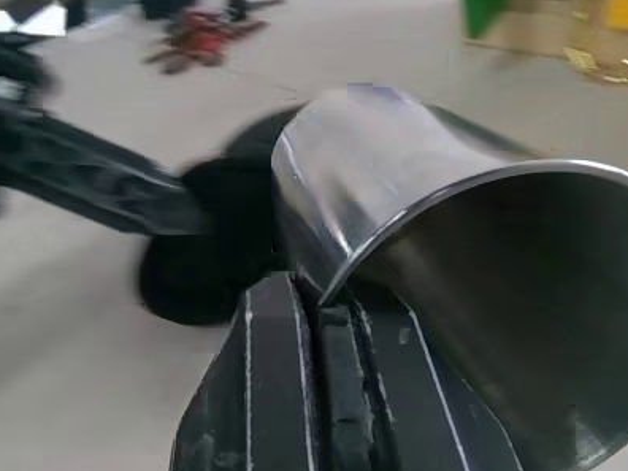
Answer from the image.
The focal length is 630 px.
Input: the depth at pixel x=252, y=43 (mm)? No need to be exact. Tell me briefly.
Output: Measured from the camera, pixel x=252, y=43 is 493 mm away.
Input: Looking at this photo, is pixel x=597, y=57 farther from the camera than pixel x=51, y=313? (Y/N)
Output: Y.
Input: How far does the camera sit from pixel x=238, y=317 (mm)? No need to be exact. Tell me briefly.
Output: The distance from the camera to pixel x=238, y=317 is 76 mm.
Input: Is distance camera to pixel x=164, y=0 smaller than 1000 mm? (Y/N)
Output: Y.
